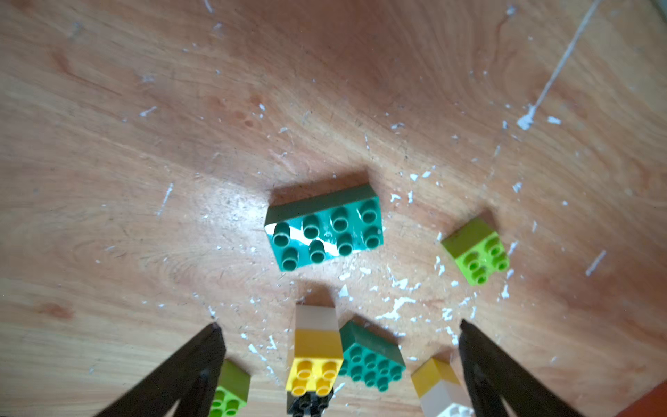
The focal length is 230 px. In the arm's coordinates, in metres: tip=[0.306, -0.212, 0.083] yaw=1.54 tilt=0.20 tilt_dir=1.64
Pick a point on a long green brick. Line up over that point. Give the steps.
Long green brick: at (323, 231)
Going straight down, the gripper lands at: (322, 260)
Error right in the picture ~ 0.002 m
Error up in the picture ~ 0.016 m
Picture right, in the arm's axes = (cos(yaw), sin(yaw)) = (cos(1.54), sin(1.54)) = (0.031, 1.000)
Picture up, in the arm's axes = (-sin(yaw), cos(yaw)) = (-1.000, 0.031)
Move = error right * picture right + error up * picture up = 0.002 * (0.031, 1.000) + 0.016 * (-1.000, 0.031) = (-0.016, 0.002) m
New position = tip + move = (0.306, -0.212) + (-0.016, 0.002) = (0.290, -0.210) m
Length of the move = sqrt((-0.016)**2 + 0.002**2) = 0.016 m
Lined up already (within 0.02 m)? 0.016 < 0.02, so yes
